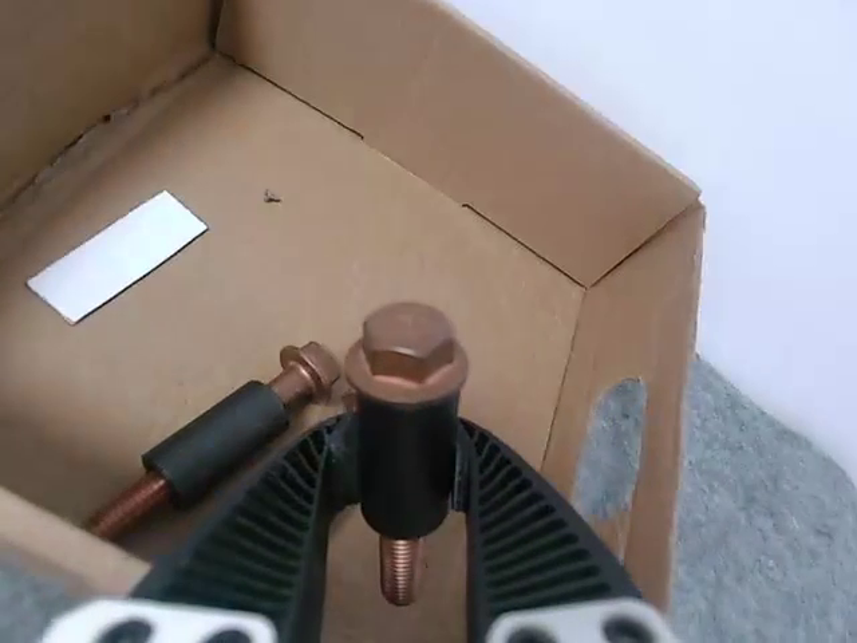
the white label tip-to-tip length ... 4.9 cm.
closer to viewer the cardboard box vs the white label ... The white label.
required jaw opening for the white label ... 1.8 cm.
